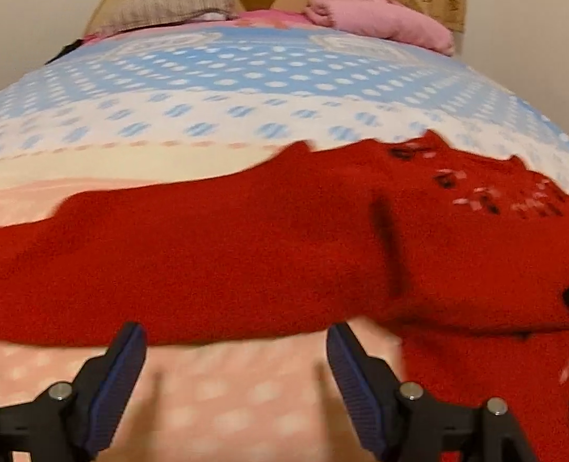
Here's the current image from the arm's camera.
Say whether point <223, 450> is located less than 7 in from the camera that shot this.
Yes.
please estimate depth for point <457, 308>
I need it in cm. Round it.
The depth is 16 cm.
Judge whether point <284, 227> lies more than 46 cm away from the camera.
No.
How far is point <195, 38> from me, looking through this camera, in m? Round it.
It's roughly 0.78 m from the lens.
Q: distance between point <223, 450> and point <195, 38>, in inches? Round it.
Roughly 38 in in a straight line.
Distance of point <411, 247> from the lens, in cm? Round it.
Around 17 cm.
